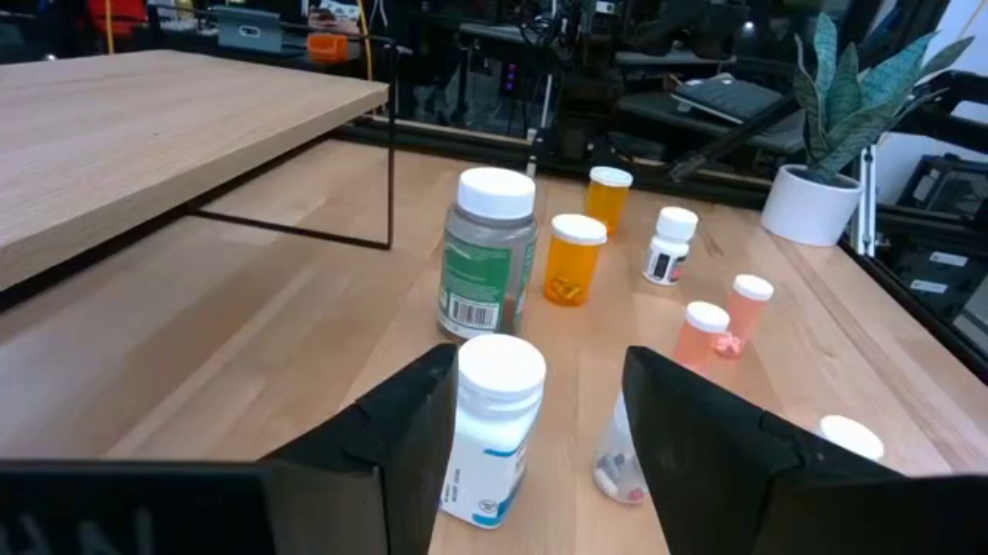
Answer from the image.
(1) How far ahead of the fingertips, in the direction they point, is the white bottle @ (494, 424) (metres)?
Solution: 0.085
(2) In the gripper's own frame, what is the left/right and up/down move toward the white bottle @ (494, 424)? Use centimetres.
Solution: left by 1.2; down by 7.5
